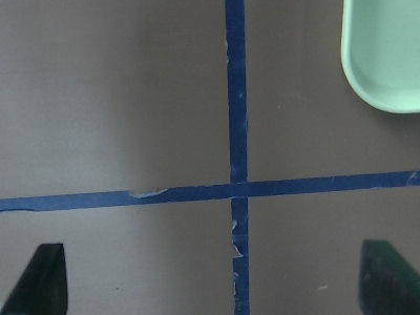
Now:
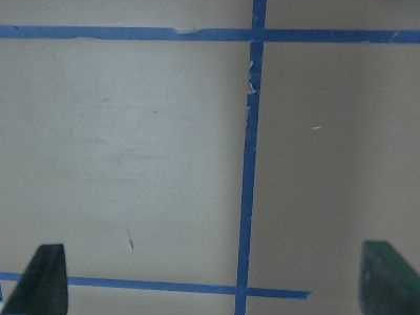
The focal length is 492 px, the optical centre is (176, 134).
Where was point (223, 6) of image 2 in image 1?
[191, 161]
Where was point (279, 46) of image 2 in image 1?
[268, 201]
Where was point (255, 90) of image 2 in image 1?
[242, 254]
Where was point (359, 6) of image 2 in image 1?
[366, 147]
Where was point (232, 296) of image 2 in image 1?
out of view
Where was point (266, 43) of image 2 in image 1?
[250, 199]
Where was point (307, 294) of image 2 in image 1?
out of view
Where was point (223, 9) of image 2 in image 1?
[191, 164]
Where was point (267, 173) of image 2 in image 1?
out of view
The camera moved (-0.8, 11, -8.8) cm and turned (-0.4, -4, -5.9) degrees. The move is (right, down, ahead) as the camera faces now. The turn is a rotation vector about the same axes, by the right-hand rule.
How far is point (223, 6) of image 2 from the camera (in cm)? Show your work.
In image 1: (191, 161)
Lens distortion: small
Corrected for the turn = (191, 161) rotated by (0.4, 4, 5.9) degrees = (223, 161)
Disparity in y = 161 - 6 = 155 px
Pixels from centre = 161 - 134 = 27 px
Depth = (focal length * move down - pixels from centre * move ahead) / disparity = (492 * 11 - 27 * (-8.8)) / 155 = (5412 - (-237.6)) / 155 = 5649.6 / 155 = 36.4 cm
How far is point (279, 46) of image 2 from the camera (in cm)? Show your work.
In image 1: (268, 201)
Lens distortion: small
Corrected for the turn = (268, 201) rotated by (0.4, 4, 5.9) degrees = (297, 210)
Disparity in y = 210 - 46 = 164 px
Pixels from centre = 210 - 134 = 76 px
Depth = (focal length * move down - pixels from centre * move ahead) / disparity = (492 * 11 - 76 * (-8.8)) / 164 = (5412 - (-668.8)) / 164 = 6080.8 / 164 = 37.1 cm
